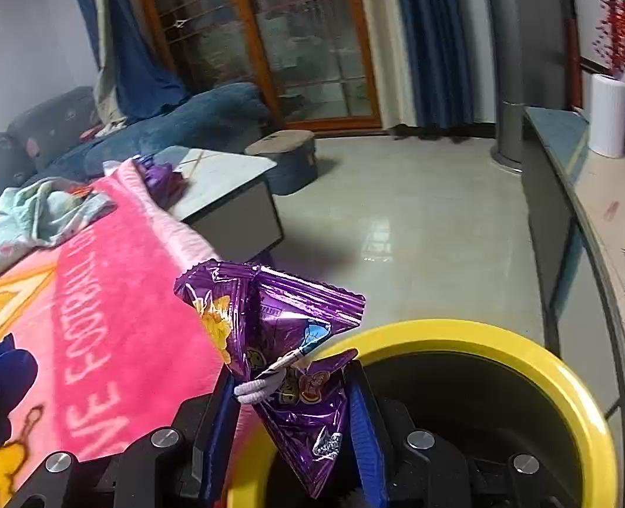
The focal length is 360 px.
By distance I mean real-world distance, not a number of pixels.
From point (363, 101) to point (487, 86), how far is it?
2.835 feet

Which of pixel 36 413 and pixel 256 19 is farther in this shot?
pixel 256 19

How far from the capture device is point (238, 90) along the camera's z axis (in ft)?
6.996

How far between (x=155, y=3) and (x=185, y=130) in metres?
1.544

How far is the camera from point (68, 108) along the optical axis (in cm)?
237.3

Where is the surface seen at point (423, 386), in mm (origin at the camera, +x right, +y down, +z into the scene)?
(102, 118, 300)

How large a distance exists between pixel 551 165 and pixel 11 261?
1157 millimetres

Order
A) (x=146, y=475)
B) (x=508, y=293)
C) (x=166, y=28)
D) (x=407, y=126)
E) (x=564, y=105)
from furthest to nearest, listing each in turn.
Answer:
(x=166, y=28), (x=407, y=126), (x=564, y=105), (x=508, y=293), (x=146, y=475)

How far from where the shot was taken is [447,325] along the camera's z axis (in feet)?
0.932

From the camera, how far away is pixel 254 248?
1.044m

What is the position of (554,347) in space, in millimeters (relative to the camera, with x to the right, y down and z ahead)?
(533, 192, 638)

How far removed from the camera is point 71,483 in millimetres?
51

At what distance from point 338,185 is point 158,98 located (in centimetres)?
153.4

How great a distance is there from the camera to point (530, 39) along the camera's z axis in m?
1.148

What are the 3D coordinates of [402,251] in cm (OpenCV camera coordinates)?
(31.2, -1.1, 122.3)

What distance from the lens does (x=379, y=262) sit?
1197mm

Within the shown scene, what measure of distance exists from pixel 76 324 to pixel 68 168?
2.266 meters

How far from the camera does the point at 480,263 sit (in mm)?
1092

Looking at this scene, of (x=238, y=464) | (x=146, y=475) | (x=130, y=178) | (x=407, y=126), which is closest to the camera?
(x=146, y=475)

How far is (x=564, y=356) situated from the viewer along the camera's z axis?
557 millimetres

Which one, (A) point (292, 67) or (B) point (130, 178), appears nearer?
(B) point (130, 178)

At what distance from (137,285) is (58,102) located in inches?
121.45
